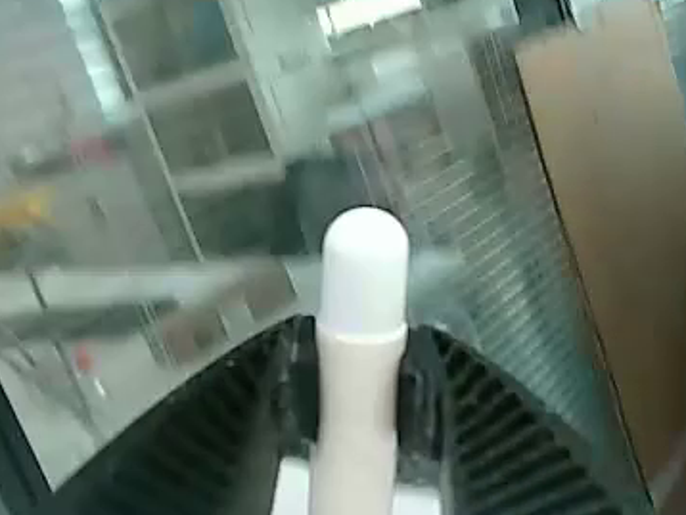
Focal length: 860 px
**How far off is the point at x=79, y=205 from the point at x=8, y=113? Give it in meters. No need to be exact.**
Roughly 0.10 m in a straight line.

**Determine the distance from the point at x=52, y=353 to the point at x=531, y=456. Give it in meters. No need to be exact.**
0.74 m or so.

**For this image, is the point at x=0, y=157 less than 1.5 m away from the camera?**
Yes.

